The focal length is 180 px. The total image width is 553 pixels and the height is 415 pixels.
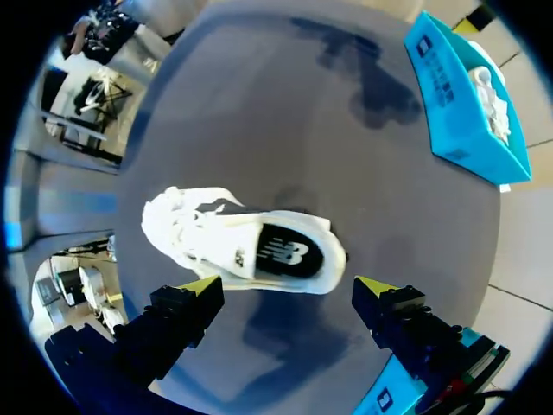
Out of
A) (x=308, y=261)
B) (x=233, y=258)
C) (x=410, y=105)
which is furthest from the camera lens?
(x=410, y=105)

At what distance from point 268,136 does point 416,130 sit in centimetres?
26.6

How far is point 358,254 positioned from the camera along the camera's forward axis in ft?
0.828

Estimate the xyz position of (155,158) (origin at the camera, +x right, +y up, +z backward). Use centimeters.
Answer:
(-25.2, 10.2, -26.5)

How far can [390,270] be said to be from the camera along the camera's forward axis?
9.85 inches

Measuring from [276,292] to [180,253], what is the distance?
15.0cm

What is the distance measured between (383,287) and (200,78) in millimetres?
429

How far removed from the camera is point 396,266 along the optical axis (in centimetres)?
25.0

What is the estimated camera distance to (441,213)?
246mm

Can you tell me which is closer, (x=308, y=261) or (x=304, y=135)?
(x=308, y=261)

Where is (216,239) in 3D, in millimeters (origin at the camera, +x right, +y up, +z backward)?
(-71, -27, -168)

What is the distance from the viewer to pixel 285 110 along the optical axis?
0.257m

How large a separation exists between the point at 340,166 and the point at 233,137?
0.169 meters

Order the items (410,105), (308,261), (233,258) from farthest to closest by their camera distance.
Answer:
(410,105), (308,261), (233,258)

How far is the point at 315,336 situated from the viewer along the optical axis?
0.836 feet

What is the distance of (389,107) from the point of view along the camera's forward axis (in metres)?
0.250

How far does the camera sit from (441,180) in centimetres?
24.6

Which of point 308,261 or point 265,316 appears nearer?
point 308,261

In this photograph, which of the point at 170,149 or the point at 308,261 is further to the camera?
the point at 170,149

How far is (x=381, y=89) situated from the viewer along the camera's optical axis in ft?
0.821

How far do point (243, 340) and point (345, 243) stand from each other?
0.245 meters

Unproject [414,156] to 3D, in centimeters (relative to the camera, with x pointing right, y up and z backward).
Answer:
(21.6, 9.6, -24.8)

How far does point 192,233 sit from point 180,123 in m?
0.228
